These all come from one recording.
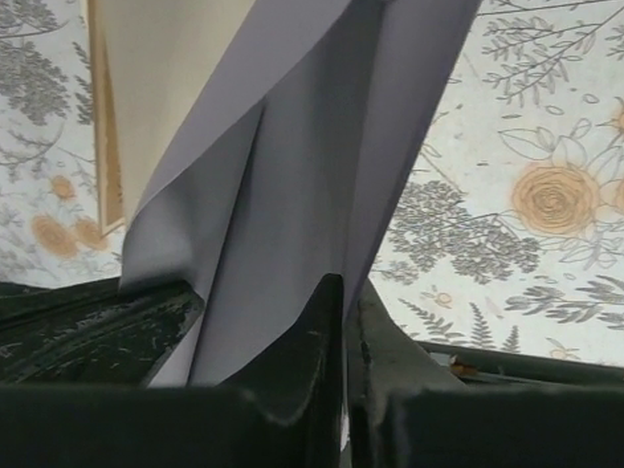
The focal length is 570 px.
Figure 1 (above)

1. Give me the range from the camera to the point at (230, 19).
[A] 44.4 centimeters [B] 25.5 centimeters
B
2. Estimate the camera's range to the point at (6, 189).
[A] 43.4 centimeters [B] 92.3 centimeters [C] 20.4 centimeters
A
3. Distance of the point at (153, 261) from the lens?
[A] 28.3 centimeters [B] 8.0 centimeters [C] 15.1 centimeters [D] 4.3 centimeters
C
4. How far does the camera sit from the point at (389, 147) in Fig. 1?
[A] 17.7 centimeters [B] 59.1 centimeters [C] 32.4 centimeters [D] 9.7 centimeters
D
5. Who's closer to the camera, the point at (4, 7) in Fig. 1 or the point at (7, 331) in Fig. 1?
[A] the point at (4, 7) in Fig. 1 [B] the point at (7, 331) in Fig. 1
B
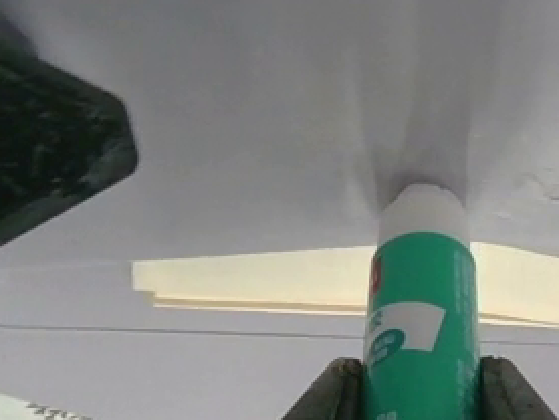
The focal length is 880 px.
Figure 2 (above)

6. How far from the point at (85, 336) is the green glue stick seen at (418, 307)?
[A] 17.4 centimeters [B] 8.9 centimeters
B
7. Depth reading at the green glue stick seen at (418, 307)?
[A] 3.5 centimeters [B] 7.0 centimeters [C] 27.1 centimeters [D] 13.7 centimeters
D
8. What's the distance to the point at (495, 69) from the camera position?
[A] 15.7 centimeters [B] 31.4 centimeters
A
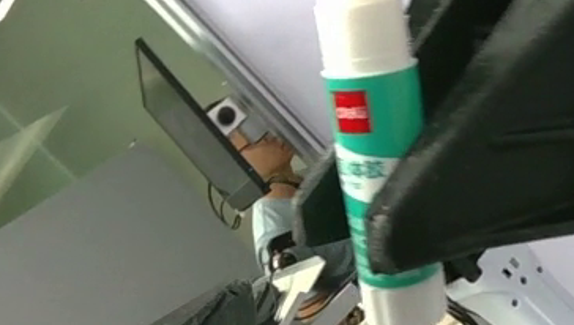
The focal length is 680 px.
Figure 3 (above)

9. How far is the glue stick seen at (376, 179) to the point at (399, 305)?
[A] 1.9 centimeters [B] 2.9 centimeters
B
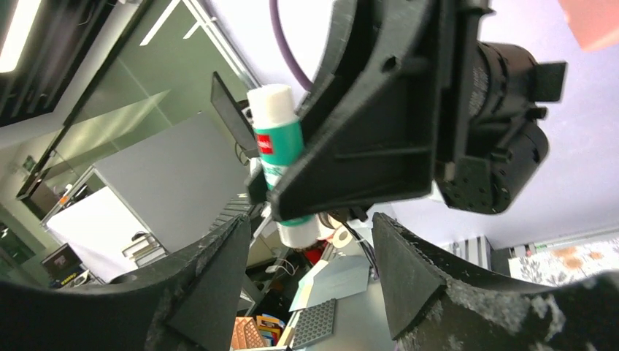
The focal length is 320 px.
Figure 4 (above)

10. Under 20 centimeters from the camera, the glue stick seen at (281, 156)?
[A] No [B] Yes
B
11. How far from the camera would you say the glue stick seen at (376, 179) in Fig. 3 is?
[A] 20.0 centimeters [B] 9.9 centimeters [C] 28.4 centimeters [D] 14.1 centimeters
D
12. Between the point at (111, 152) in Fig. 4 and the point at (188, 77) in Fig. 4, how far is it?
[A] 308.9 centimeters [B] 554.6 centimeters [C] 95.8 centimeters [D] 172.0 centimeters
D
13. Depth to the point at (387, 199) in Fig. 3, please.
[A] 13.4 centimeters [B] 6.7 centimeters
A
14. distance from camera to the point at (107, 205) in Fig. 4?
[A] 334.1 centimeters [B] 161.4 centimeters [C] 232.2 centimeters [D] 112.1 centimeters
C
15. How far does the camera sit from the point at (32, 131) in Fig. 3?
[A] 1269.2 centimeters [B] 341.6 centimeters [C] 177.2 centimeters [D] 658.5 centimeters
B
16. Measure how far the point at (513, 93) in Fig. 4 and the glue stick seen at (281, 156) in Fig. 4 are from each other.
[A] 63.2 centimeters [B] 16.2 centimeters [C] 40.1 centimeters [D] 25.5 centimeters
B
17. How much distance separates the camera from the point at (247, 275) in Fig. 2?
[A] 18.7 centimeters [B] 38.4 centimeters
A
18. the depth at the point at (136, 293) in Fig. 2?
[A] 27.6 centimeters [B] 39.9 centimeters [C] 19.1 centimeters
C
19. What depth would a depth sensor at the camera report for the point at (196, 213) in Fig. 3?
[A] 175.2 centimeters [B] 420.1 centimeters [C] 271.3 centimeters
C
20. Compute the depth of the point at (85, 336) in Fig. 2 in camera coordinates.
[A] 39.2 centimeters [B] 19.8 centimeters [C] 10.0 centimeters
B
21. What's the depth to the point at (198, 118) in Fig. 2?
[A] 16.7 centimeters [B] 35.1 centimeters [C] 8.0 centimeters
A
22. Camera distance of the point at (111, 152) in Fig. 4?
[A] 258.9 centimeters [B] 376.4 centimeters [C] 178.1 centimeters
B
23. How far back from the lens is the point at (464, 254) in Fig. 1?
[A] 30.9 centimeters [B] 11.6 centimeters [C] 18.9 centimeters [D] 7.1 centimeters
A
